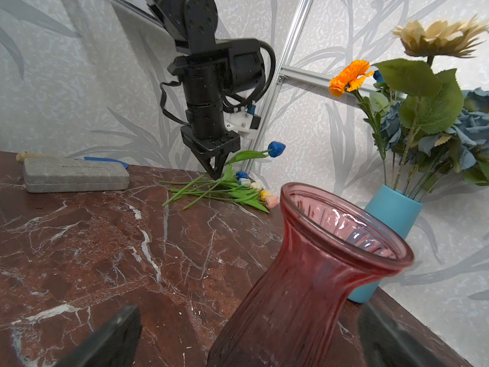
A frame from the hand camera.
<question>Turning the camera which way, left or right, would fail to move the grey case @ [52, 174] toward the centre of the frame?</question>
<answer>right</answer>
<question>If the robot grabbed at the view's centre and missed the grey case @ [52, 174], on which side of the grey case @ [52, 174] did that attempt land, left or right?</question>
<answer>right</answer>
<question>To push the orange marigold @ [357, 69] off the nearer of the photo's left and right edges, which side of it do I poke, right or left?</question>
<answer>left</answer>
